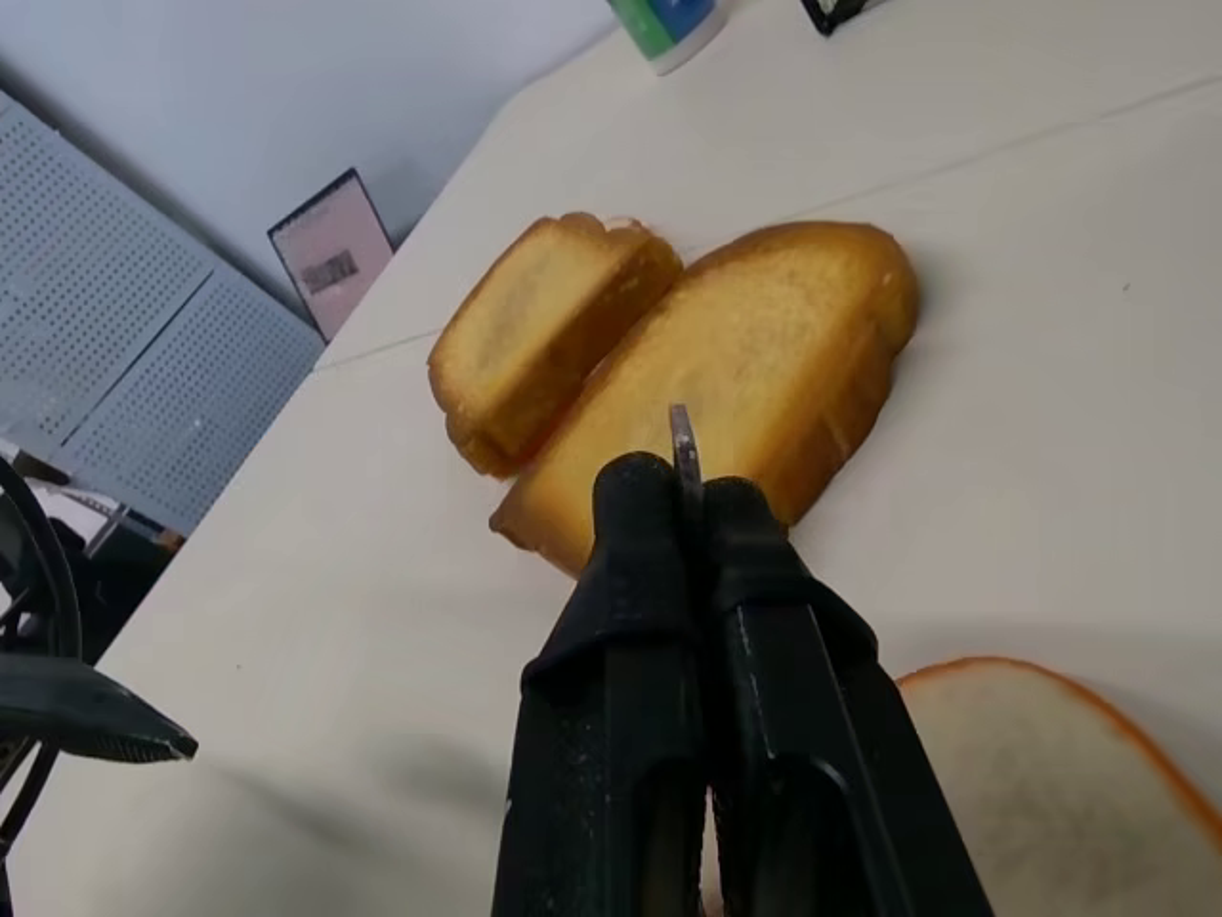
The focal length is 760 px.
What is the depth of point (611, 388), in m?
0.262
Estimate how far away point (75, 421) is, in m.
1.237
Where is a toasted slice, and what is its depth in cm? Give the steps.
Location: (510, 362)
Edge pixels: (449, 432), (626, 222)
Apparent size = √((626 − 449)² + (432 − 222)²) = 275 px
True size ≈ 11.1 cm
Depth = focal length × true size ÷ apparent size = 760 × 11.1 ÷ 275 = 30.7 cm
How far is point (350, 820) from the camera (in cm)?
24.3
